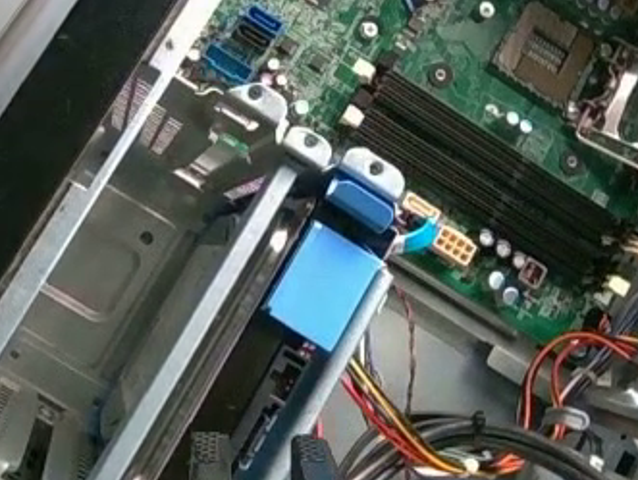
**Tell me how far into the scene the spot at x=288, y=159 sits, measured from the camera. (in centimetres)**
Depth: 19.5 centimetres.

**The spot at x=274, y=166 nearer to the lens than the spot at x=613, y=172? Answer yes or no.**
yes

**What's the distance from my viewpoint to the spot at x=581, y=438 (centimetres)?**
It's roughly 34.2 centimetres from the lens.

